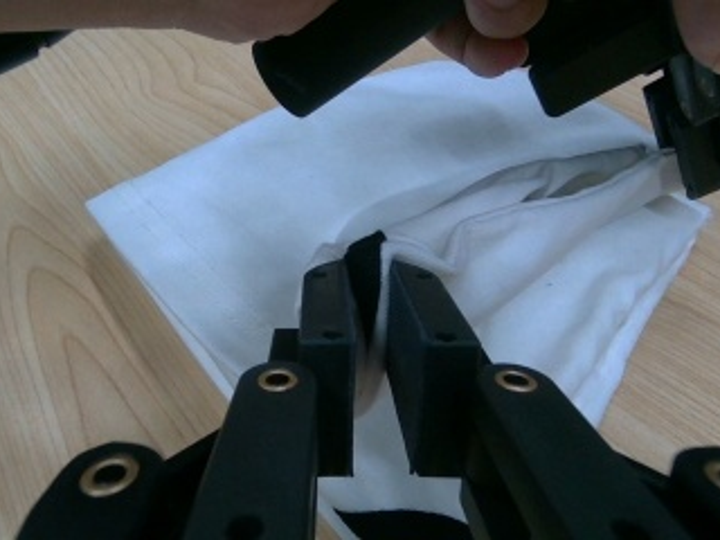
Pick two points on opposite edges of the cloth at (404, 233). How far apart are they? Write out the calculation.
Physical size ~ 23.0 cm
Endpoints: (90, 210), (685, 255)
Size in pixels = sqrt((685 - 90)**2 + (255 - 210)**2) = 597 px
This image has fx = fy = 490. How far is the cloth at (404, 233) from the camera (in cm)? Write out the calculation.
Distance = focal length * physical size / size in pixels = 490 * 23.0 / 597 = 18.9 cm
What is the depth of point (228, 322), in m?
0.164
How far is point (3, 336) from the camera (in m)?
0.174
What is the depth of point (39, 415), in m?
0.155
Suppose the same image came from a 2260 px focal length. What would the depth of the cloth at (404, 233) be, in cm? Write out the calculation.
Distance = focal length * physical size / size in pixels = 2260 * 23.0 / 597 = 87.1 cm
